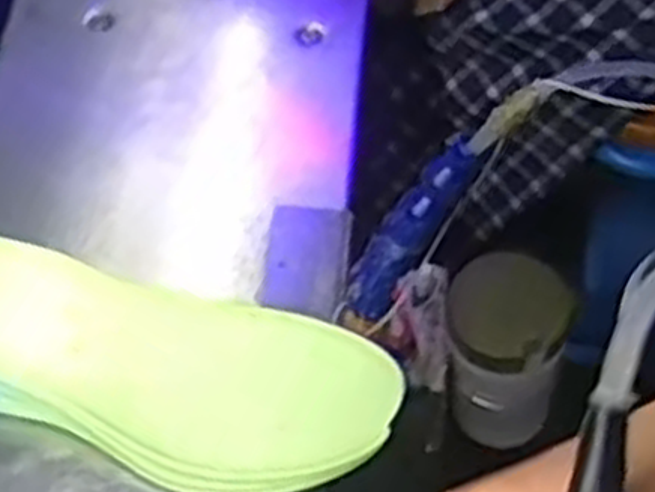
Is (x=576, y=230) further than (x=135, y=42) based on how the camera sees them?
Yes

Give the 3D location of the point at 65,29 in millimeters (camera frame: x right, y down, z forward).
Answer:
(-179, -148, 806)

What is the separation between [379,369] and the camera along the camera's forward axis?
607mm

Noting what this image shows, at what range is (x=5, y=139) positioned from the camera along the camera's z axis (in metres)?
0.744

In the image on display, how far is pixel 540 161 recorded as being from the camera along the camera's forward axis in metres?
1.077

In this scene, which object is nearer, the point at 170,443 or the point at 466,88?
the point at 170,443

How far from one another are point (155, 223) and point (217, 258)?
0.044m

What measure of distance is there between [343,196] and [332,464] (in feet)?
0.585

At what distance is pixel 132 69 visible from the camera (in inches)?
30.91

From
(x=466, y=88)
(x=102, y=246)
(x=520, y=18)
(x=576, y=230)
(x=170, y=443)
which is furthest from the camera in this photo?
(x=576, y=230)

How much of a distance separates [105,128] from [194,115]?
5.7 cm

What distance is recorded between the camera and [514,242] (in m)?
1.329

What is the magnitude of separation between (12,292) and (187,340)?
0.097m

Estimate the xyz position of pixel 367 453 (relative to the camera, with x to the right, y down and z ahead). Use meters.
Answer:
(0.020, 0.105, 0.590)

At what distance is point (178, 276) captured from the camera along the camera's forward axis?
69.6 cm

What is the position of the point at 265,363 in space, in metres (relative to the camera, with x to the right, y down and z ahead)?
(-0.033, 0.062, 0.624)

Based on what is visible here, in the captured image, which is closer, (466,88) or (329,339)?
(329,339)

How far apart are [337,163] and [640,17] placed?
0.342 meters

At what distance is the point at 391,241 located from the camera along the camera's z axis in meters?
0.604

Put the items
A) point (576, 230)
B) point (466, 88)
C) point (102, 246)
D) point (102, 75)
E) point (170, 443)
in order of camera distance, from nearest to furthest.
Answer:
point (170, 443) → point (102, 246) → point (102, 75) → point (466, 88) → point (576, 230)

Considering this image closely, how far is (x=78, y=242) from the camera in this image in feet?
2.307

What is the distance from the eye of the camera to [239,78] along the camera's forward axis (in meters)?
0.786

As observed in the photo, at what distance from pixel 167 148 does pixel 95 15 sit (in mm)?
126
